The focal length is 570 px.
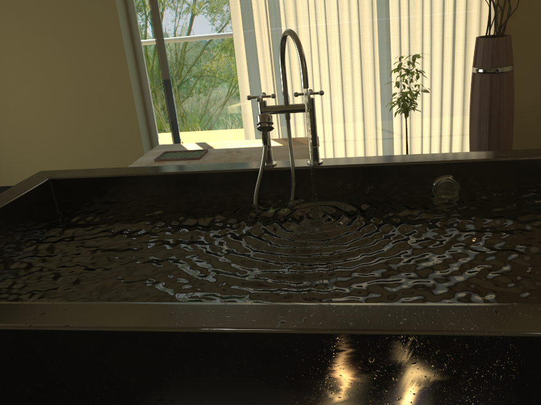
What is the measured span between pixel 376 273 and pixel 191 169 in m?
0.89

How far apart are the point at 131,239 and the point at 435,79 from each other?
2.73m

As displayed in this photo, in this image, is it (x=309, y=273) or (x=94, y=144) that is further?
(x=94, y=144)

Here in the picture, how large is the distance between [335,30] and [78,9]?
188 centimetres

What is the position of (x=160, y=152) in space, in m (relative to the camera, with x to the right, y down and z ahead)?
(-0.72, -0.33, 3.75)

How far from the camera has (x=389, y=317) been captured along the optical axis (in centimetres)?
102

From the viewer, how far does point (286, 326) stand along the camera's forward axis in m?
1.03

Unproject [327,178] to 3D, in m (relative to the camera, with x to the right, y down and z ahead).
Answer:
(0.19, -0.08, 1.93)

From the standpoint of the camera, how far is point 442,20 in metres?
3.69

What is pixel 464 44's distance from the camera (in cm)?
371

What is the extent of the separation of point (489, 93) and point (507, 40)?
0.29 metres

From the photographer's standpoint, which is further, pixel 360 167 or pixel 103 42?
pixel 103 42

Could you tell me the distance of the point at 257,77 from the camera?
4.07 m

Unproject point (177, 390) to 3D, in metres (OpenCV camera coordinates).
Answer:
(-0.18, 0.37, 1.12)

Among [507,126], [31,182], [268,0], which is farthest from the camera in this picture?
[268,0]

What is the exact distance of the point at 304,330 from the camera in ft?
3.33

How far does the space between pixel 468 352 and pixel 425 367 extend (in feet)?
0.26

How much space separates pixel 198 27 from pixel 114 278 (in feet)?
10.1

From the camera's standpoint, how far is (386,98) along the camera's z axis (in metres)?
3.95

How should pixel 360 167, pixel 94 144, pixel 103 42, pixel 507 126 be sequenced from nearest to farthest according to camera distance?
pixel 360 167 < pixel 507 126 < pixel 103 42 < pixel 94 144

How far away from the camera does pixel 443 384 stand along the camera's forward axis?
3.28 feet

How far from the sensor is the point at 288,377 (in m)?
1.06

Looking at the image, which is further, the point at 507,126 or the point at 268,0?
the point at 268,0
